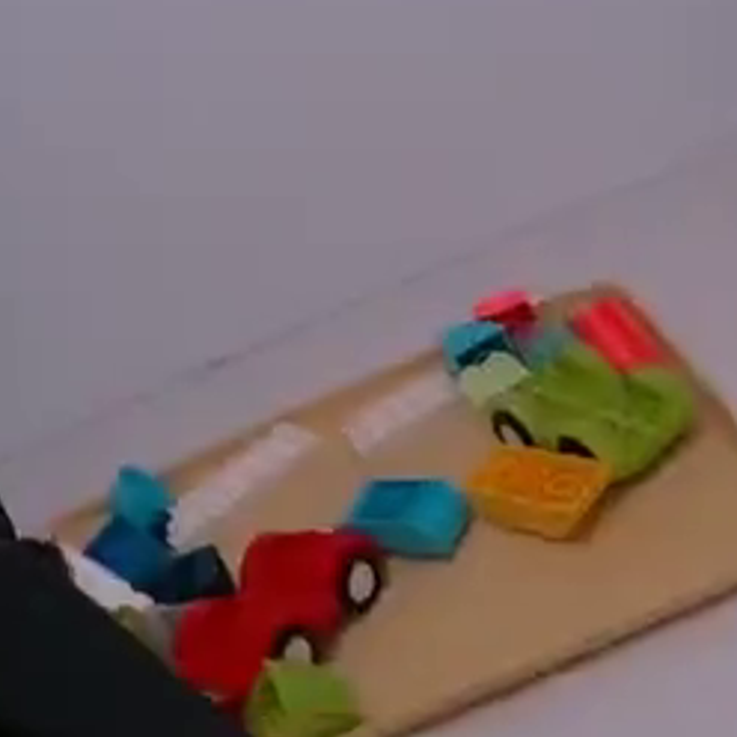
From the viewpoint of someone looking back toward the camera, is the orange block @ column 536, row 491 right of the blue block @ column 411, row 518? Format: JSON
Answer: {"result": "no"}
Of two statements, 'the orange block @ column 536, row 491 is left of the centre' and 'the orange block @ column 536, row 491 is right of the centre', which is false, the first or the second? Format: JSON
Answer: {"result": "the first"}
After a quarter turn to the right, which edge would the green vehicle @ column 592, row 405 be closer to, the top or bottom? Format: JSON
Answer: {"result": "bottom"}
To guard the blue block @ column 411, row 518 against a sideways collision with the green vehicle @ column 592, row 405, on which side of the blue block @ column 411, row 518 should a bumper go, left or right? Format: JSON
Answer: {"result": "right"}
